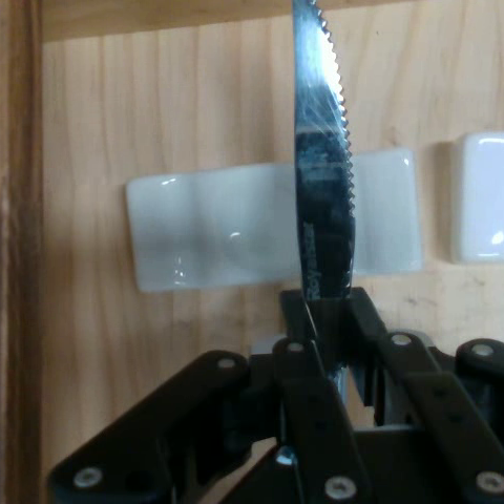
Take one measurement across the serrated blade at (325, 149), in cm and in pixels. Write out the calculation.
True span ~ 1.4 cm
Opposite edges: (295, 151), (347, 148)
Span in the image = sqrt((347 - 295)**2 + (151 - 148)**2) = 52 px
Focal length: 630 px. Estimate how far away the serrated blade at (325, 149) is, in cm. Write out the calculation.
Depth = focal length * true span / span in the image = 630 * 1.4 / 52 = 17.0 cm
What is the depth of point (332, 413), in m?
0.112
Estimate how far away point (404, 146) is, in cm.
23.2
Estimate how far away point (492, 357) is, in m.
0.142
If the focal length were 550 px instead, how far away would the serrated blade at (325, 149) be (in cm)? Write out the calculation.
Depth = focal length * true span / span in the image = 550 * 1.4 / 52 = 14.8 cm
